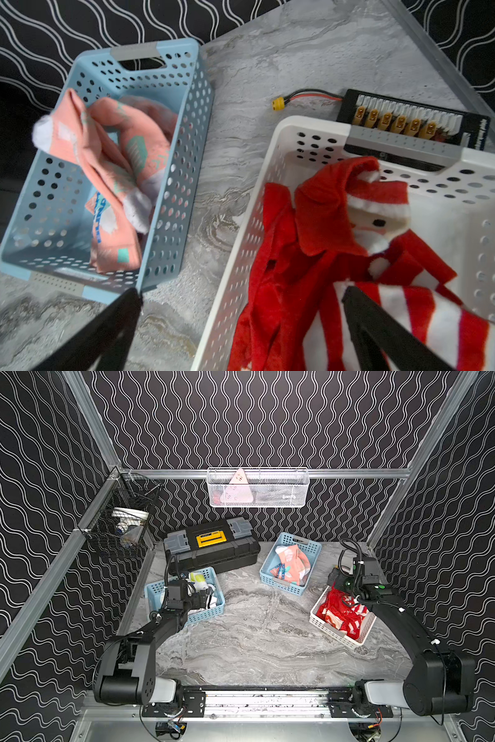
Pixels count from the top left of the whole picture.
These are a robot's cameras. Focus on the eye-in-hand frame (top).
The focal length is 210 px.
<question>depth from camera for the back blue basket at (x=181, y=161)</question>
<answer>10.0 inches</answer>
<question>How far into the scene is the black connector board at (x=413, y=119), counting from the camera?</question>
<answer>9.3 inches</answer>
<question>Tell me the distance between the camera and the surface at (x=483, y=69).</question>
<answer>10.9 inches</answer>
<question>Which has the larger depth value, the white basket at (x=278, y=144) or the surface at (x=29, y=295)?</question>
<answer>the surface at (x=29, y=295)</answer>
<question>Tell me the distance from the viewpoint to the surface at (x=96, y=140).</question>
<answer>8.8 inches</answer>
